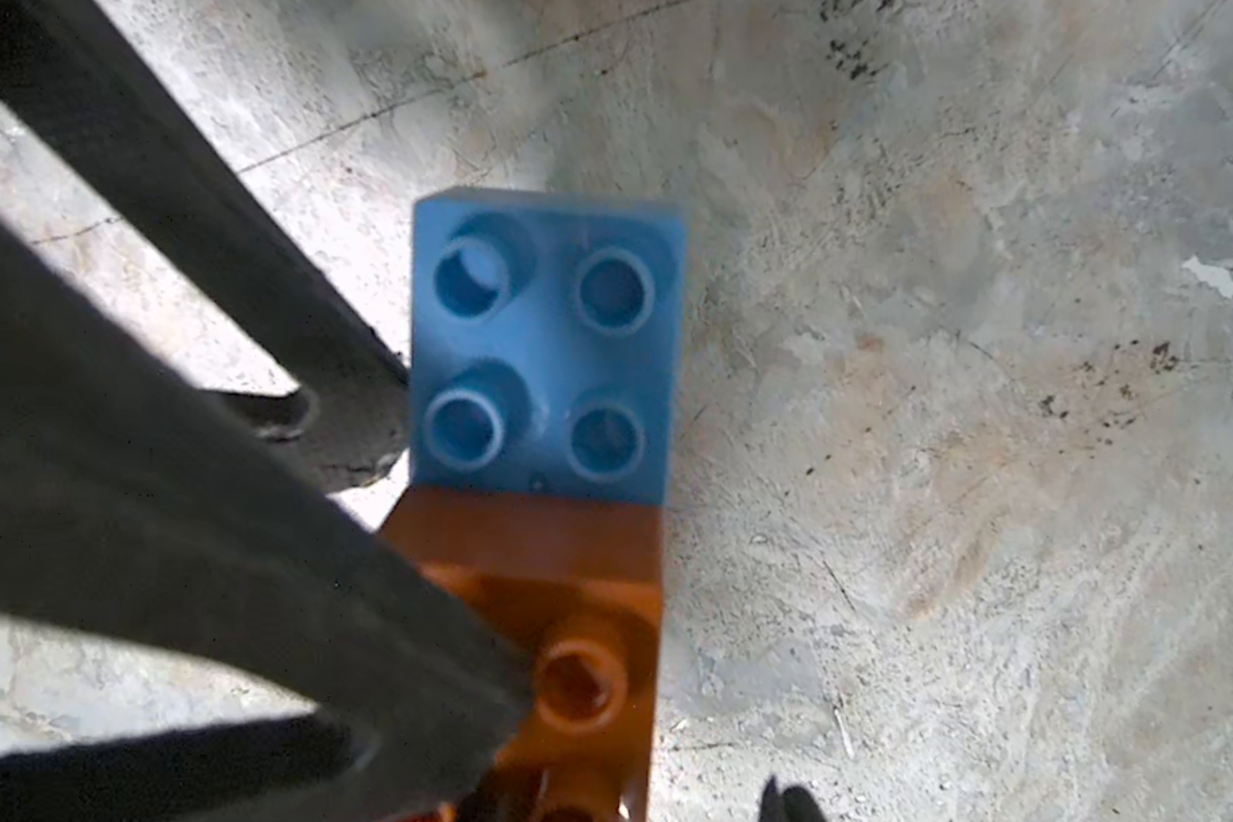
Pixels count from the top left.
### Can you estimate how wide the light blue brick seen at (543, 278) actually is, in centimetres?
About 3.0 centimetres.

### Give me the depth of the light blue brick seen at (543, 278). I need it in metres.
About 0.101 metres.

